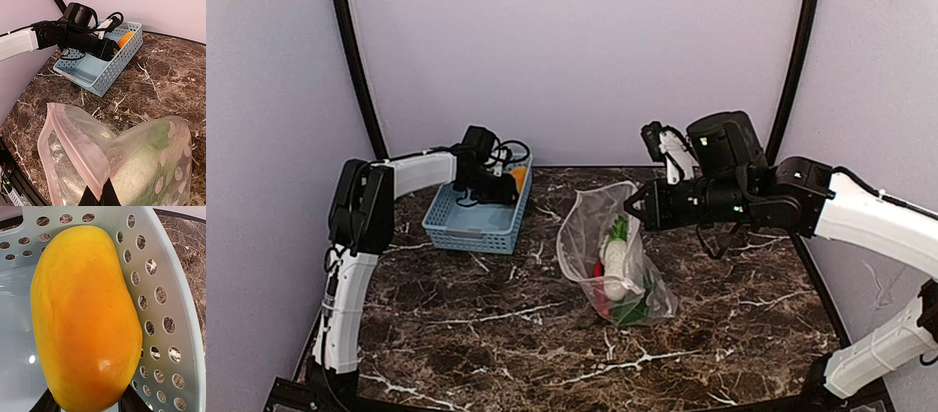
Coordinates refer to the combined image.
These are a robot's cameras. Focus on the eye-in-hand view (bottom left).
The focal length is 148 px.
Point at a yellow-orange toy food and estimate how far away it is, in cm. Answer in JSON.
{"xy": [85, 318], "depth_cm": 6.0}
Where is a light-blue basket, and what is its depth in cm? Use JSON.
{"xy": [176, 347], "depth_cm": 5.9}
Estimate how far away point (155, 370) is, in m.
0.076
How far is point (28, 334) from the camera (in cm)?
11.3
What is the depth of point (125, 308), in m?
0.066
